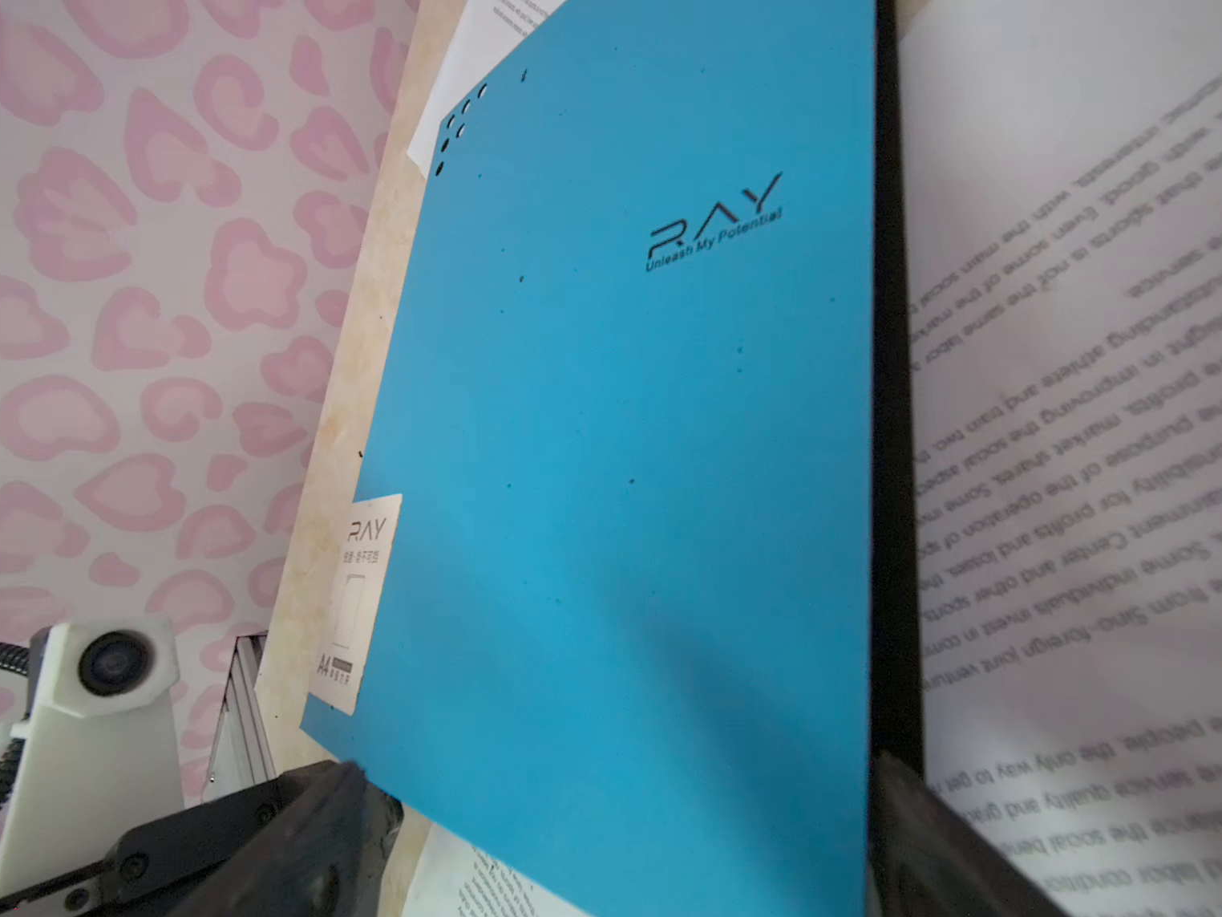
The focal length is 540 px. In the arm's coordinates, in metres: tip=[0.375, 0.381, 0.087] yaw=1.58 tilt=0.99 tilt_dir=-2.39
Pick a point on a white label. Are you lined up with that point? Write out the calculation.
White label: at (373, 516)
Where the gripper would land if lowered straight down: (697, 759)
Offset right in the picture ≈ -0.159 m
Offset up in the picture ≈ 0.063 m
Picture right, in the arm's axes = (cos(yaw), sin(yaw)) = (cos(1.58), sin(1.58)) = (-0.009, 1.000)
Picture up, in the arm's axes = (-sin(yaw), cos(yaw)) = (-1.000, -0.009)
Move = offset right × picture right + offset up × picture up = -0.159 × (-0.009, 1.000) + 0.063 × (-1.000, -0.009) = (-0.062, -0.160) m
Goal = tip + move = (0.375, 0.381) + (-0.062, -0.160) = (0.313, 0.221) m
Length of the move = √((-0.062)² + (-0.160)²) = 0.172 m
Lined up (within 0.02 m)? 0.172 ≥ 0.02, so no
